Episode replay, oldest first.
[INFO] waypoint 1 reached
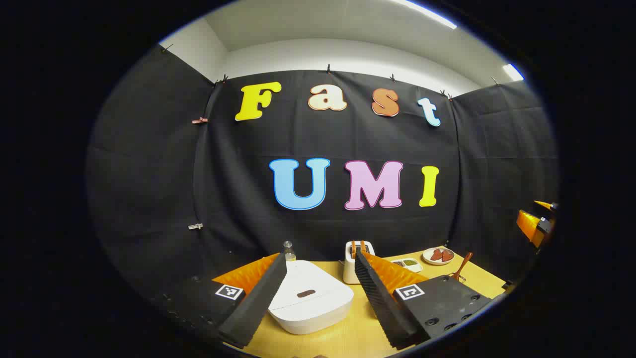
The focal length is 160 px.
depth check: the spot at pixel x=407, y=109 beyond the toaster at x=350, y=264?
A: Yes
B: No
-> A: Yes
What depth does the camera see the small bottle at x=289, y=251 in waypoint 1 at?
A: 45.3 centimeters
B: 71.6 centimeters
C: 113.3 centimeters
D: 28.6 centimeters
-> B: 71.6 centimeters
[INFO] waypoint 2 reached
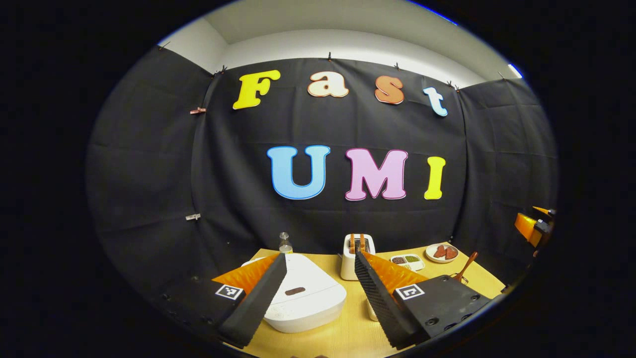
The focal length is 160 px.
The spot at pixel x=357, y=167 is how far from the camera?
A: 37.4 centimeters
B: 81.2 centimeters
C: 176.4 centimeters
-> B: 81.2 centimeters
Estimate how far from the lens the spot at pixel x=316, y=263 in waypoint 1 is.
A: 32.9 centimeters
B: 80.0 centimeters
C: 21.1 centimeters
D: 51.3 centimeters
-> B: 80.0 centimeters
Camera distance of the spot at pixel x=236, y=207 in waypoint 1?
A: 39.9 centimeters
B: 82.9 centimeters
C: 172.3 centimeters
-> B: 82.9 centimeters
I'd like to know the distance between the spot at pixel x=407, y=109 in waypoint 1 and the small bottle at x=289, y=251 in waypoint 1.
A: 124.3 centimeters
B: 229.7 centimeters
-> A: 124.3 centimeters
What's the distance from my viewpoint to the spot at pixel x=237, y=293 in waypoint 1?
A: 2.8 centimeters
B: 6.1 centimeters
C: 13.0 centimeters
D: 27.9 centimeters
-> B: 6.1 centimeters
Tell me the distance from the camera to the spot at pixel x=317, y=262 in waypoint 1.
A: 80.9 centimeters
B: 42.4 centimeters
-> A: 80.9 centimeters
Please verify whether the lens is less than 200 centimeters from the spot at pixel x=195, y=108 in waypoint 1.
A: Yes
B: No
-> A: Yes
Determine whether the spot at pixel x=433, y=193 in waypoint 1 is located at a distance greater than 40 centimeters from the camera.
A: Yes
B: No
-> A: Yes
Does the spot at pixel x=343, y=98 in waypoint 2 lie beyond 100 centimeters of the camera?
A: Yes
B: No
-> B: No
